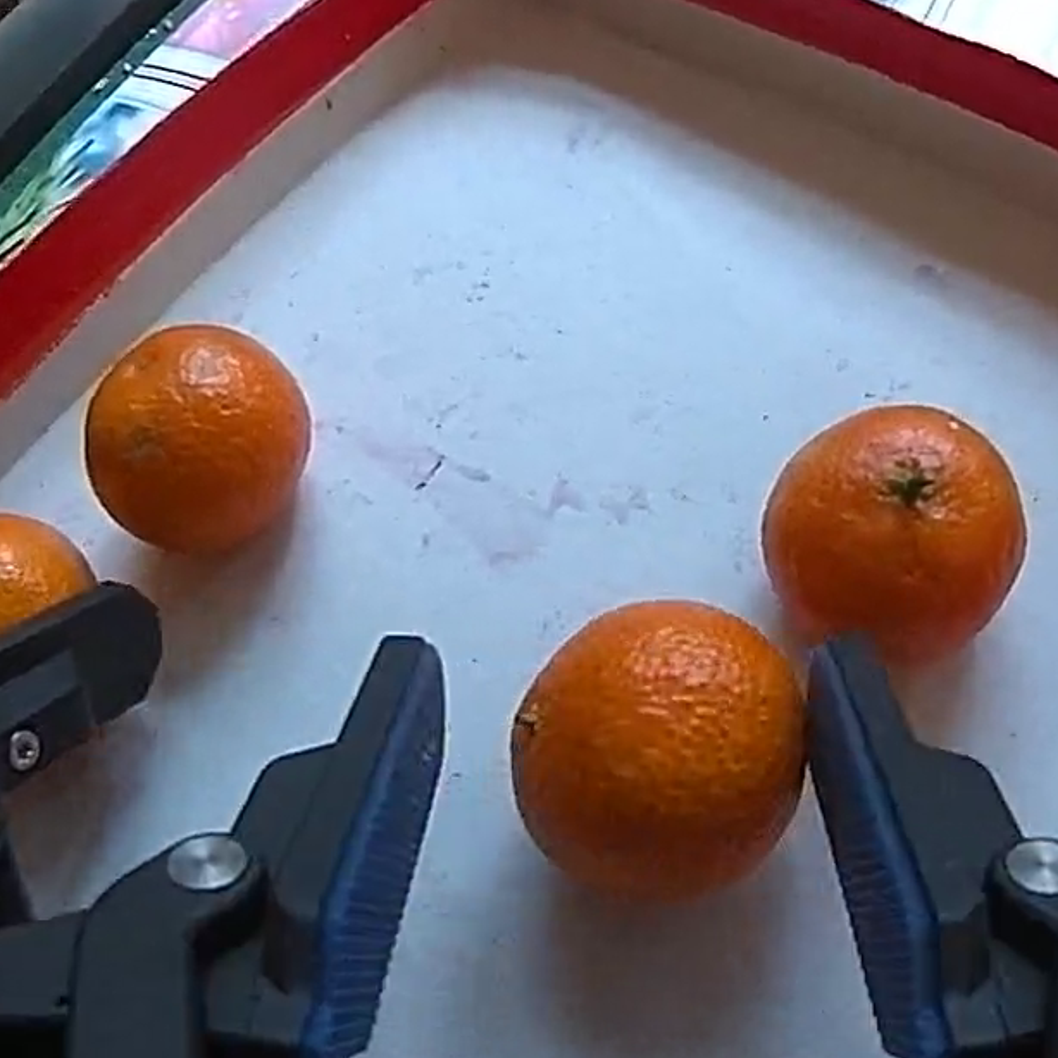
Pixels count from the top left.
Q: Would you say the small fruit at column 653, row 746 is wider than 0.02 m?
A: Yes
Q: Toward the small fruit at column 653, row 746: does the red-rimmed white tray at column 578, row 202 go closer to the camera or farther from the camera?
A: Closer
Q: Does the small fruit at column 653, row 746 need to move down or up in the image so that it reaches the red-rimmed white tray at column 578, row 202?
A: Up
